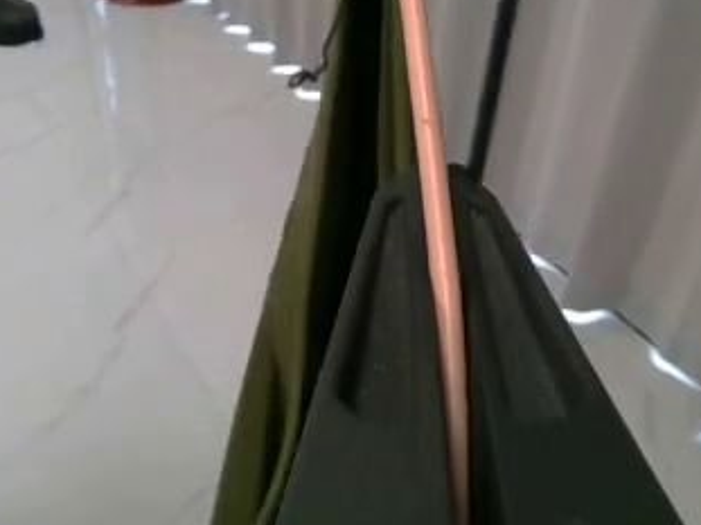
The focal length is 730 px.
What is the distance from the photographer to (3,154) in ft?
6.898

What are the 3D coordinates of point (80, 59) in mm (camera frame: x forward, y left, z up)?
(2599, 974, 734)

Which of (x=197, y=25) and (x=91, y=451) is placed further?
(x=197, y=25)

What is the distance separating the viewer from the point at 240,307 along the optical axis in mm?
1693

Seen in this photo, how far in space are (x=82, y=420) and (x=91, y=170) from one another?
34.92 inches

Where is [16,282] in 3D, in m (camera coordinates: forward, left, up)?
(1.698, 0.766, -0.044)

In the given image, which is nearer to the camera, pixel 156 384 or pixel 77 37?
pixel 156 384

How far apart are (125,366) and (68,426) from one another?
0.576ft

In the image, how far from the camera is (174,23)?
287.5cm

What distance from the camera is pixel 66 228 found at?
1.868m

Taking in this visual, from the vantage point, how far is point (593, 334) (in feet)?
5.485

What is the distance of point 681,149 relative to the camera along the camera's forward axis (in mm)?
1398

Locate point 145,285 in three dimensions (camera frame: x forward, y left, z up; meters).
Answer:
(1.739, 0.482, -0.050)

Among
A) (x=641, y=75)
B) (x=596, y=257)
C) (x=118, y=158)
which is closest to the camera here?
(x=641, y=75)

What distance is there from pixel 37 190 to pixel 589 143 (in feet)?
4.703

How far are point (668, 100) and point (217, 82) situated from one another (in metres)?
1.619

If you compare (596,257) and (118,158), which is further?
(118,158)

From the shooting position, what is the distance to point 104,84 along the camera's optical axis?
2463mm

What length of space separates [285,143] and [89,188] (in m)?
0.591

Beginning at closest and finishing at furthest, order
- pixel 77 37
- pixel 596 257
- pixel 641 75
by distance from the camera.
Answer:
pixel 641 75 < pixel 596 257 < pixel 77 37

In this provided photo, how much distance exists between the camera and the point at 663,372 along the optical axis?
1.599 meters

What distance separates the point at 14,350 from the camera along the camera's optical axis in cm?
154.5

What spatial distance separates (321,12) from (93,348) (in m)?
1.197
